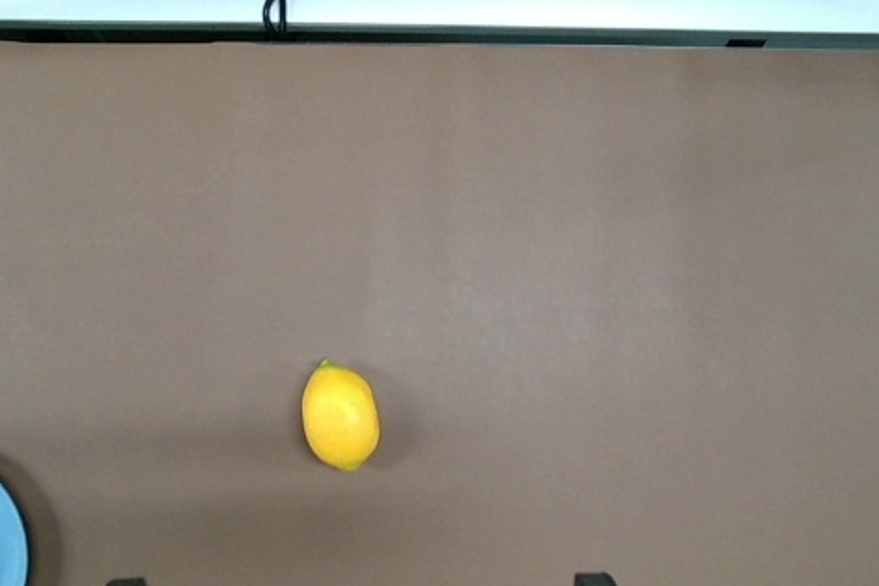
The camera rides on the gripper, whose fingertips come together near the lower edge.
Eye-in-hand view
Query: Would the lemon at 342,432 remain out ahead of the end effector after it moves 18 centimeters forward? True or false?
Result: true
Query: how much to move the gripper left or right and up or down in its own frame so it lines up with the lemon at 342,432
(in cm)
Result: left: 4.0 centimeters, then down: 7.4 centimeters
